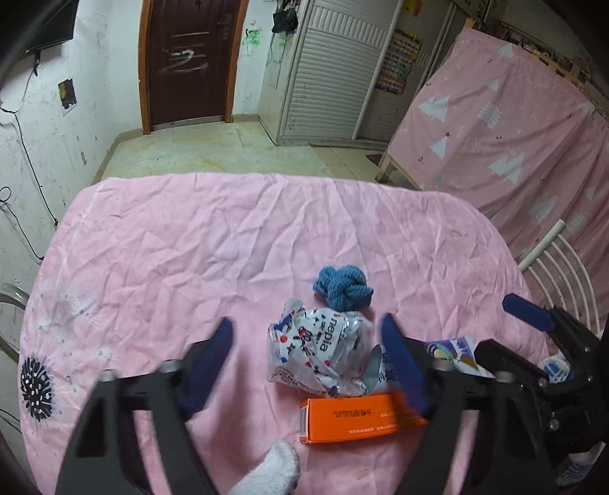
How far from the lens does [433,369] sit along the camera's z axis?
0.07 m

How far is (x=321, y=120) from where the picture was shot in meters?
1.69

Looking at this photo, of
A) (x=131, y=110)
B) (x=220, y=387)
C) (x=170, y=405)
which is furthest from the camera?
(x=131, y=110)

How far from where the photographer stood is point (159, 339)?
117mm

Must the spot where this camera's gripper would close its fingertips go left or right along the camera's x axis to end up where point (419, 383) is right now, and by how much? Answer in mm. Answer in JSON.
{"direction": "right", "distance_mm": 41}

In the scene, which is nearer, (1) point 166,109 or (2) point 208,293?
(2) point 208,293

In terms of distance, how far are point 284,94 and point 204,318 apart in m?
1.78

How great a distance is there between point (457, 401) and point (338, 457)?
0.284 feet

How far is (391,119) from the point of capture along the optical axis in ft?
6.29

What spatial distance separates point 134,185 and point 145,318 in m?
0.15

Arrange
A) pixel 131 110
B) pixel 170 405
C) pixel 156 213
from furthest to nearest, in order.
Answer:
pixel 131 110 → pixel 156 213 → pixel 170 405

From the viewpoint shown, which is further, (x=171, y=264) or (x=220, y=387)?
(x=171, y=264)

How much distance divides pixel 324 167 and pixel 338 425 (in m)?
1.78

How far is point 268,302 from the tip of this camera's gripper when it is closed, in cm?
3.3

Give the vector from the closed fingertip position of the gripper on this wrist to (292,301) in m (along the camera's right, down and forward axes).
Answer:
(-0.008, -0.010, 0.007)

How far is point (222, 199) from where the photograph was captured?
0.20 meters

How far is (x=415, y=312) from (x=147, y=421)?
20.4 centimetres

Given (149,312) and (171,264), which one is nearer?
(149,312)

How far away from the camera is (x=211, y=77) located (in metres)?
1.50

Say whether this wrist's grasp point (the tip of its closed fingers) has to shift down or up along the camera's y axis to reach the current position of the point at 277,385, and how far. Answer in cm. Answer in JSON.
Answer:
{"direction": "down", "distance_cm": 3.8}

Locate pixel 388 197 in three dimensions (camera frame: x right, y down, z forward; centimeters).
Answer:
(9.6, -7.2, 25.5)

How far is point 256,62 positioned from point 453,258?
2272 millimetres

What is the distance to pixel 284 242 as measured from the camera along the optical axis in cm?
18.4

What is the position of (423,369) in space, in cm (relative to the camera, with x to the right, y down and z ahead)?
(4.2, 4.0, 7.0)

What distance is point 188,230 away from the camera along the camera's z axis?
169 mm

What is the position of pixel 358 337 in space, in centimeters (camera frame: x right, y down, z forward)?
(3.0, 4.4, 12.5)

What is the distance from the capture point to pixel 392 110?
1.83 metres
